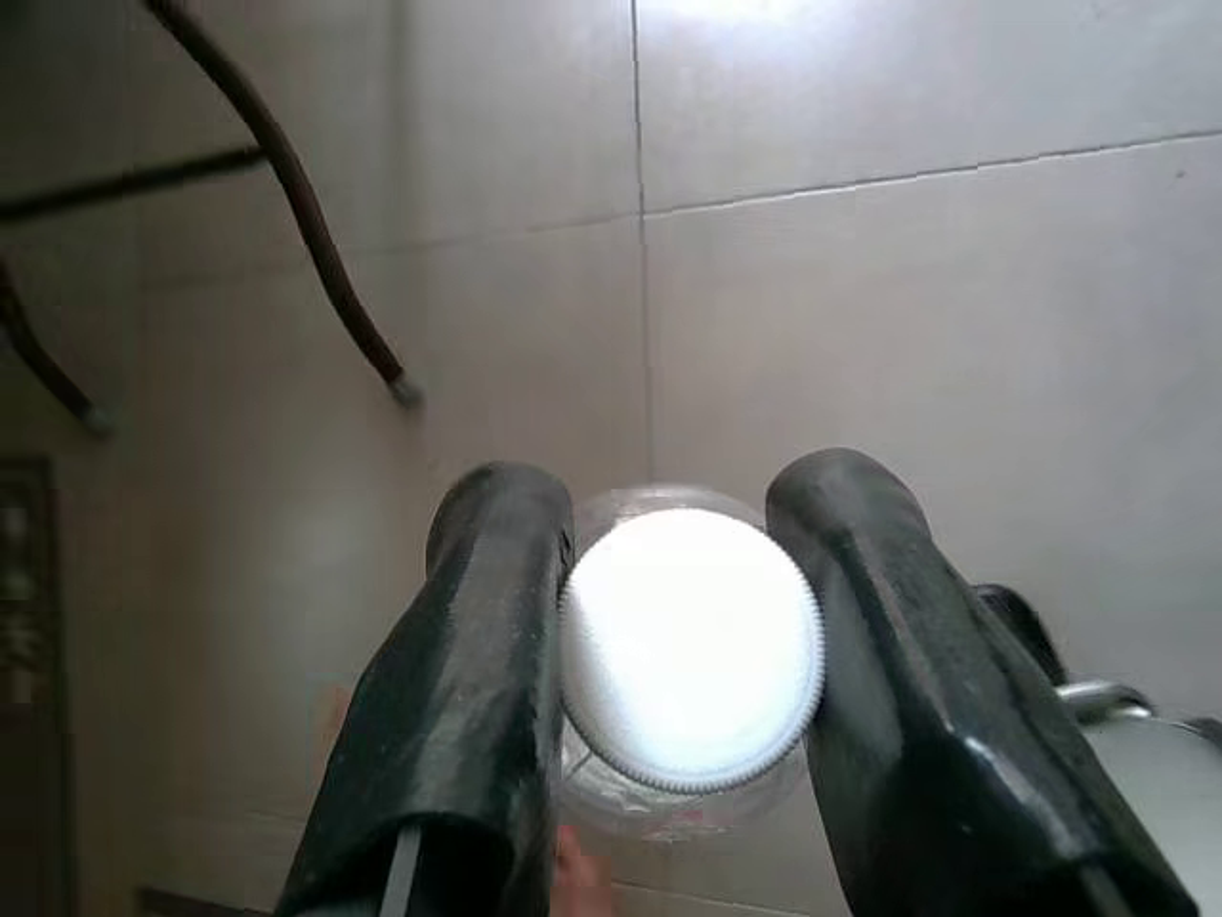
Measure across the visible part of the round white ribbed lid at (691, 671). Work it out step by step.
Actual span ≈ 2.8 cm
Endpoints: (691, 509), (691, 791)
Span in the image = 791 − 509 = 282 px
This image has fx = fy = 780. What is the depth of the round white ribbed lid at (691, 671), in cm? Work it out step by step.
Depth = focal length × actual span / span in the image = 780 × 2.8 / 282 = 7.7 cm
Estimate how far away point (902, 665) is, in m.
0.061
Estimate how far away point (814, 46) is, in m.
0.625
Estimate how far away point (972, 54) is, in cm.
58.8
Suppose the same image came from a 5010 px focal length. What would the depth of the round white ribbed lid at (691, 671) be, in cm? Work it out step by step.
Depth = focal length × actual span / span in the image = 5010 × 2.8 / 282 = 49.7 cm
